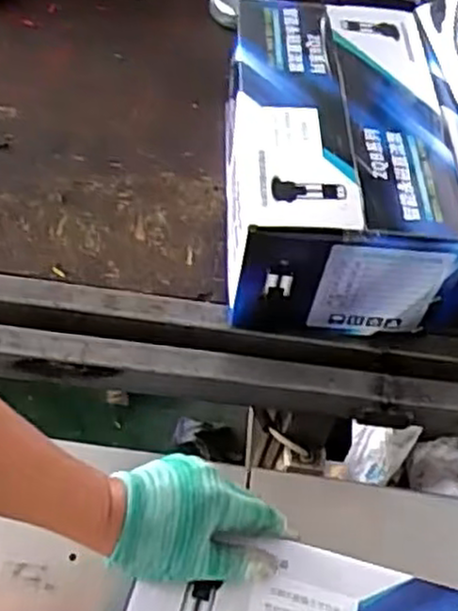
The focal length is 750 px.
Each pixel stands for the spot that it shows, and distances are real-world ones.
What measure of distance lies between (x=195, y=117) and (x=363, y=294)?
0.39m

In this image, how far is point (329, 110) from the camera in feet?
2.65

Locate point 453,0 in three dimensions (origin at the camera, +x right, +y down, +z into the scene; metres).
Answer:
(0.263, -0.357, 0.859)

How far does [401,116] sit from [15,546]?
62.0cm

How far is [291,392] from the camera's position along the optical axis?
0.82 metres

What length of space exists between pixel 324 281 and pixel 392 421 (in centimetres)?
19.3

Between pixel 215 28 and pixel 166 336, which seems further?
pixel 215 28

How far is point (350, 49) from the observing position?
0.89 meters

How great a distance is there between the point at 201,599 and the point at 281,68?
1.967 ft

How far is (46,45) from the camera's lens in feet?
3.58

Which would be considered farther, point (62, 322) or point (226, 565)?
point (62, 322)

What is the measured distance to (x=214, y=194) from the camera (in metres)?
0.97

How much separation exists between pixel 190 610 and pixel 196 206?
528 millimetres

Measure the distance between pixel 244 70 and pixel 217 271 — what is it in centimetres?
23.8

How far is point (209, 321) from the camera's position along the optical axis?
85.5 cm

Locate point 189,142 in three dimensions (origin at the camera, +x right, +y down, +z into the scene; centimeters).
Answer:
(-5.3, -22.0, 100.5)

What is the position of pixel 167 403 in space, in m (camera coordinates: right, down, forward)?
(-0.126, 0.204, 1.561)

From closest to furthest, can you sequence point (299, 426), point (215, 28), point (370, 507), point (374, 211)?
point (374, 211)
point (370, 507)
point (299, 426)
point (215, 28)

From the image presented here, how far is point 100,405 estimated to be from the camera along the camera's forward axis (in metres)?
1.60

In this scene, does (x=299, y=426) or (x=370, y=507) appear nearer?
(x=370, y=507)

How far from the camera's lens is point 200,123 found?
1019mm

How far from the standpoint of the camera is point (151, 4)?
1173 mm

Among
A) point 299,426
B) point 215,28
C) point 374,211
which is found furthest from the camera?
point 215,28
